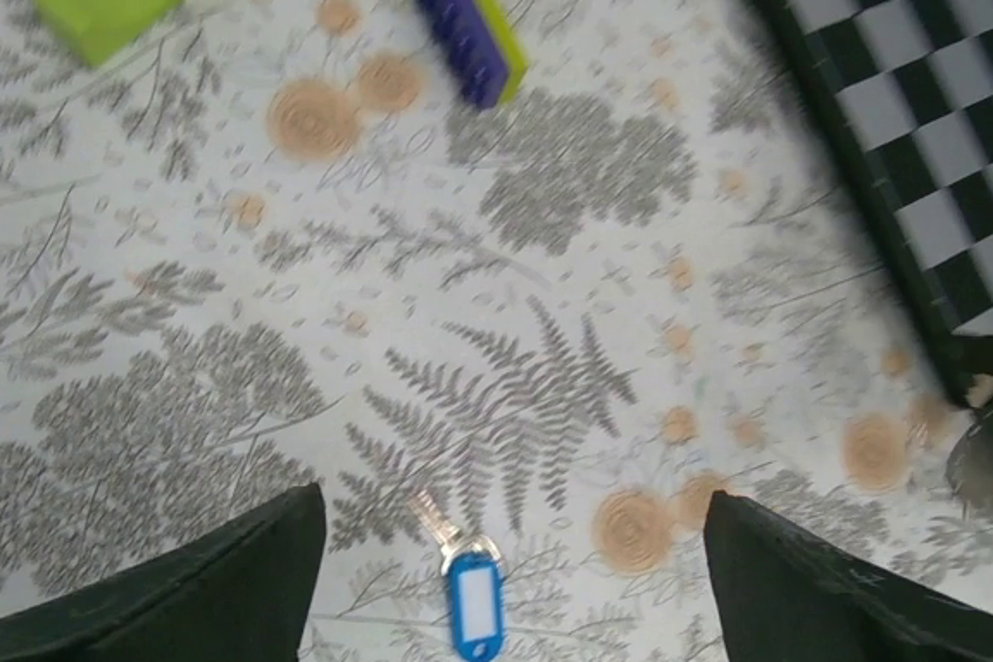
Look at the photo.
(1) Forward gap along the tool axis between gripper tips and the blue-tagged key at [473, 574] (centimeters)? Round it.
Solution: Approximately 7 cm
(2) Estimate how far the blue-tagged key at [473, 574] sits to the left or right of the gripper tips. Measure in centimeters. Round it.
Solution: Left 2 cm
